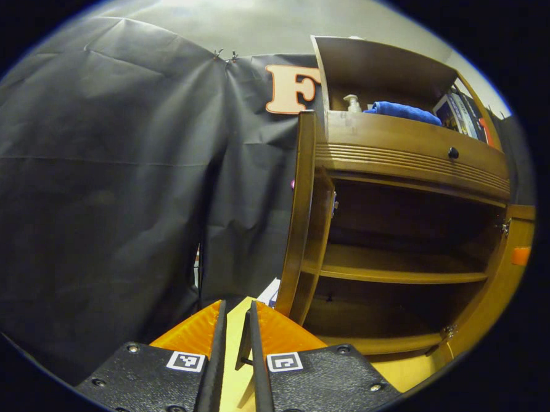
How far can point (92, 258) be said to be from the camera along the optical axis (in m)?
0.312

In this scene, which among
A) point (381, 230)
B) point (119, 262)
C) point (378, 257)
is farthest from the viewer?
point (381, 230)

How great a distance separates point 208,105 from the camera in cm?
64.0

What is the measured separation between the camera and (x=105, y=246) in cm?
34.5

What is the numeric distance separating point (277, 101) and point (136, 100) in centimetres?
55.7

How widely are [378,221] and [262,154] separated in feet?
1.658

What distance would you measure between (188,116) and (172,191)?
307 millimetres

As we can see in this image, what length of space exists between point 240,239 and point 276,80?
81.0 cm

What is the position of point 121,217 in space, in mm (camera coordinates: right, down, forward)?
(-386, 30, 388)

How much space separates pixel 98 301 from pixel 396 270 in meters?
0.776

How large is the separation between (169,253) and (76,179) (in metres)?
0.364

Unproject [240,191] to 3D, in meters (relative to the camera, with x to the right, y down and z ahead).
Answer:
(-0.125, -0.060, 0.714)

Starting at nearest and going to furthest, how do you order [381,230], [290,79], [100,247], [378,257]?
[100,247], [378,257], [381,230], [290,79]

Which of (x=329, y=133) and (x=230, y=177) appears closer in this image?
(x=329, y=133)

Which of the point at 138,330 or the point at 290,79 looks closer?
the point at 138,330

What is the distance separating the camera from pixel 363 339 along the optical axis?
1.161 ft

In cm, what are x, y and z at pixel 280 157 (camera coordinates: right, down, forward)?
(2.6, -21.1, 73.5)

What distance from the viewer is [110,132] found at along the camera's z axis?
1.117 feet

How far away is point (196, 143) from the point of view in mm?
574

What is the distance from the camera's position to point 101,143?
0.324 metres

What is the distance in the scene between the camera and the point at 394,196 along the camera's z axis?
602 mm

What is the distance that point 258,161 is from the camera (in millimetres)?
727

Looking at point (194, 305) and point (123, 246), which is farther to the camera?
point (194, 305)
